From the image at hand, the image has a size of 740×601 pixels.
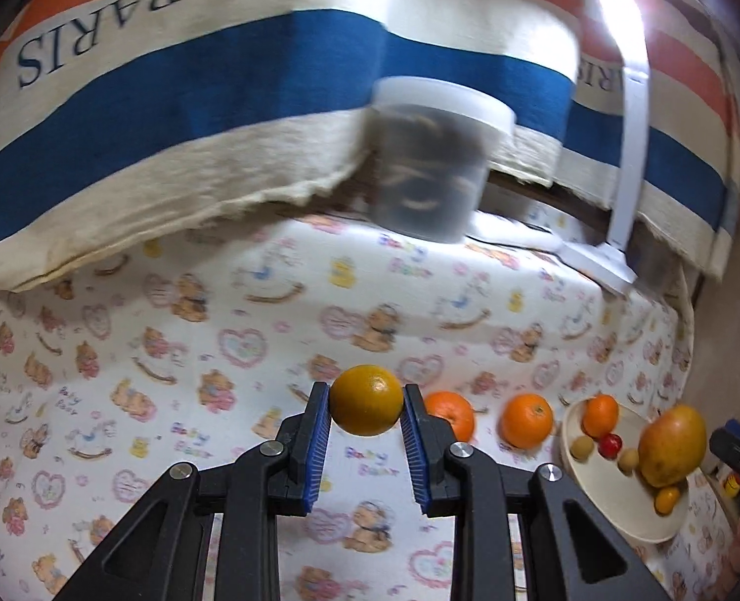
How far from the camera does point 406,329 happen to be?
0.680ft

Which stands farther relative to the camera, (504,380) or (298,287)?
(504,380)

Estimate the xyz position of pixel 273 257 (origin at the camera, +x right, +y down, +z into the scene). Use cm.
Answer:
(-5.8, -2.6, 17.6)

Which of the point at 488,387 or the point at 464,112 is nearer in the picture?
the point at 464,112

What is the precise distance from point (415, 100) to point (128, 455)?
30.1 cm

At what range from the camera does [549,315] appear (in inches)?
8.84

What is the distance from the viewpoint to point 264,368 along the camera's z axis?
0.208 metres

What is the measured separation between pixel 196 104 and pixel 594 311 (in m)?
0.343

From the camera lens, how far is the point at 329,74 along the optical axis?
128 millimetres

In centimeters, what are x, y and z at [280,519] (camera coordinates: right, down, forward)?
(-5.2, 12.9, 14.0)

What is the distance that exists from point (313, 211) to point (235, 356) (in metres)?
0.115

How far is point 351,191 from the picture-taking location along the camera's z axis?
0.229 meters

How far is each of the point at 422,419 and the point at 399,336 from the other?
11.8cm

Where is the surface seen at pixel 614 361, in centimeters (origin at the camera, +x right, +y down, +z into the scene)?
(28.8, 6.8, 26.7)

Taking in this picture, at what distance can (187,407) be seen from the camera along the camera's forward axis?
0.191 metres

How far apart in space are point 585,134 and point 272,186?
34.8 cm

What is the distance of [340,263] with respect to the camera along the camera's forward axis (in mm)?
183

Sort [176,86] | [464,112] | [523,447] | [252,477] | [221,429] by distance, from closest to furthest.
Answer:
[252,477], [176,86], [464,112], [221,429], [523,447]

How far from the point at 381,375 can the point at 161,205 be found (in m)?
0.135

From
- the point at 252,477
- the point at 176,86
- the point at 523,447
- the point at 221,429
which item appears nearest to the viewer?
the point at 252,477

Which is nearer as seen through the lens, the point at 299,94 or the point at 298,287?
the point at 299,94

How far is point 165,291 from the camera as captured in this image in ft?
0.577

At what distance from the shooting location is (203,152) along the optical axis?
12.1 cm
